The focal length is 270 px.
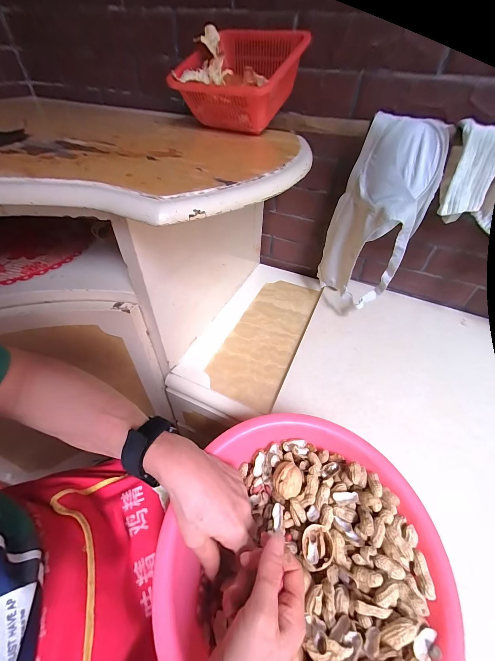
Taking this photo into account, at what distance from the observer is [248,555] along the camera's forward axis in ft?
0.81

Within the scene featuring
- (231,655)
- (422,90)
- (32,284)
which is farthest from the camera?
(422,90)

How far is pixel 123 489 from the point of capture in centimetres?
33.1

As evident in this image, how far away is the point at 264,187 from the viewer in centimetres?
31.4

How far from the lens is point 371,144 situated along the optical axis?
48.1 cm

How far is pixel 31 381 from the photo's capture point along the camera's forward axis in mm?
259

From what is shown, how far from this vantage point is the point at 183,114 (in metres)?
0.61

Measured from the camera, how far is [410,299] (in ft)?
2.24

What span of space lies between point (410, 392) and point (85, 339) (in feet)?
1.81

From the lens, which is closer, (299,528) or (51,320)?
(299,528)

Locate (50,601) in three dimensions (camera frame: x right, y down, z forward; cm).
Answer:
(-16.1, 22.0, 21.9)

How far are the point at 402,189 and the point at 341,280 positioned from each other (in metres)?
0.19

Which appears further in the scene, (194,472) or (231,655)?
(194,472)

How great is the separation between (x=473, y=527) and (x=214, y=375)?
422mm

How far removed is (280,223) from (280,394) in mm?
455

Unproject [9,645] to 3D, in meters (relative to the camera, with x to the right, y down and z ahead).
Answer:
(-0.153, 0.203, 0.173)

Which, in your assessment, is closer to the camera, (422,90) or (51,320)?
(51,320)

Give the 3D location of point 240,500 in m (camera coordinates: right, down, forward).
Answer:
(-0.007, 0.170, 0.269)

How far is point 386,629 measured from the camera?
229 millimetres

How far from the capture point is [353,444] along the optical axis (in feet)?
1.08

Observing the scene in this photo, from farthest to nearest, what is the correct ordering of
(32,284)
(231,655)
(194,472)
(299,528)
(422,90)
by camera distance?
(422,90) > (32,284) > (299,528) > (194,472) > (231,655)

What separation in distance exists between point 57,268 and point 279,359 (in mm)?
407

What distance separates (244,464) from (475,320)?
0.65m
